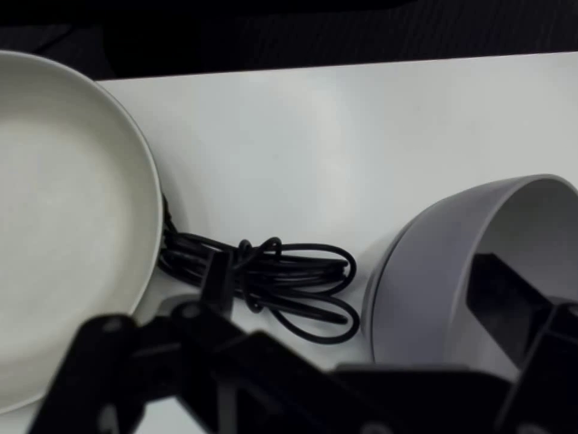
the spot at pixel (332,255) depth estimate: 32.1 cm
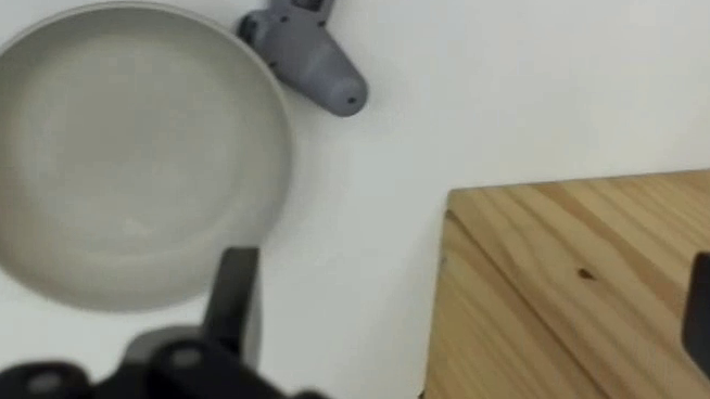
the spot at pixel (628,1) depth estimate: 61.4 cm
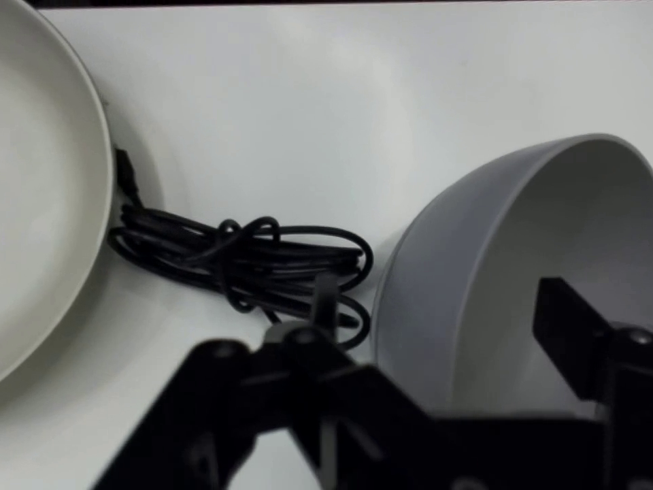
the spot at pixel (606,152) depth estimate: 19.9 cm
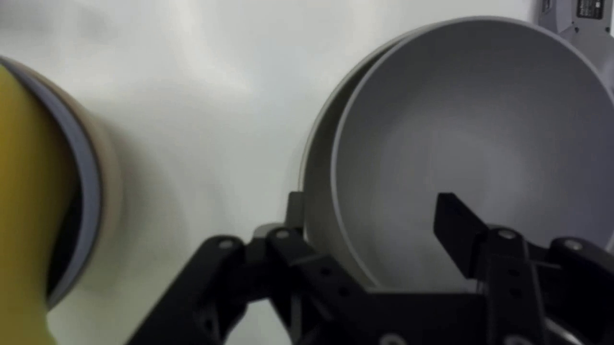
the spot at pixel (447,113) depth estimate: 24.8 cm
